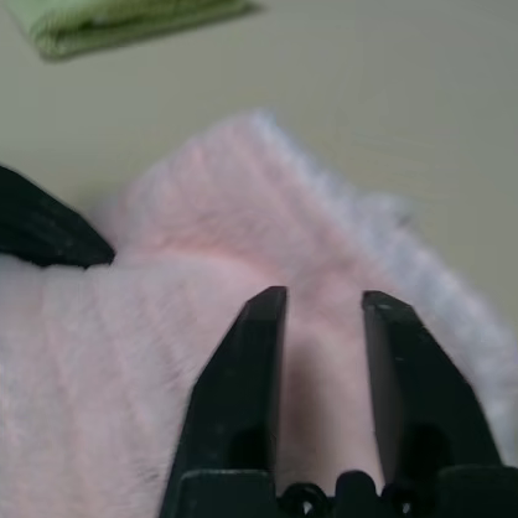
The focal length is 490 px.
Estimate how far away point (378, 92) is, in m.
0.302
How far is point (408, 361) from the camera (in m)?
0.095
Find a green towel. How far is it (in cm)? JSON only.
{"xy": [73, 10], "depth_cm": 33.6}
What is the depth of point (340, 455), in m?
0.131
